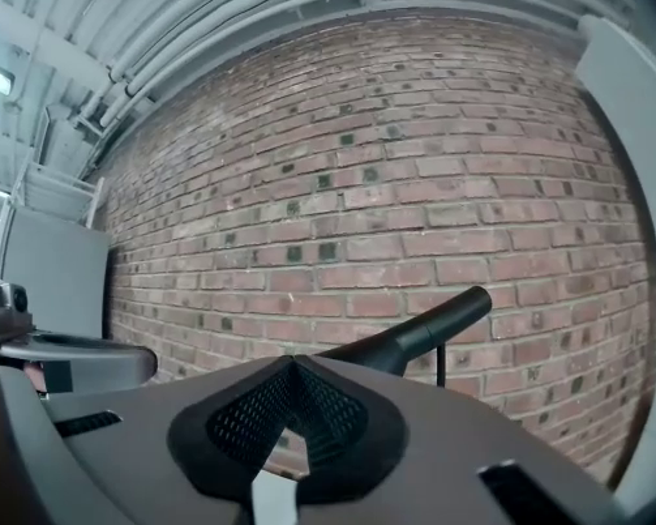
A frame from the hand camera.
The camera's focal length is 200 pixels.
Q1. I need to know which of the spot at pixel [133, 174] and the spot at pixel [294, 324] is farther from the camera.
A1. spot at pixel [133, 174]

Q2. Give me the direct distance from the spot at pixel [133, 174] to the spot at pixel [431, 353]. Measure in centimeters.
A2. 152.1

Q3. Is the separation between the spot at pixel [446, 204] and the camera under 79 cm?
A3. Yes.

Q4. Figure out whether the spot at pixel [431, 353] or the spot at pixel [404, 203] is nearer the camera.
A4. spot at pixel [431, 353]

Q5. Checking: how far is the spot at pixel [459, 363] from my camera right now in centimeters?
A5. 34.1

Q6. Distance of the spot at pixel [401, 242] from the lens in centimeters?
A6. 40.6

